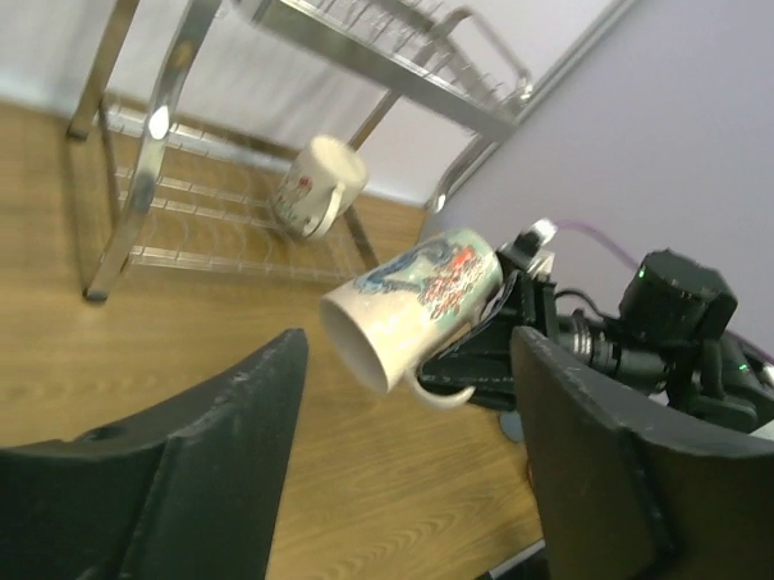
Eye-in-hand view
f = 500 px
**Question:** how far sideways is the rack at (372, 67) from the tool tip
**Answer:** 3.3 centimeters left

**Question:** What advance is still needed to bring the fingertips level with the rack at (372, 67)?
**Answer:** 34.6 centimeters

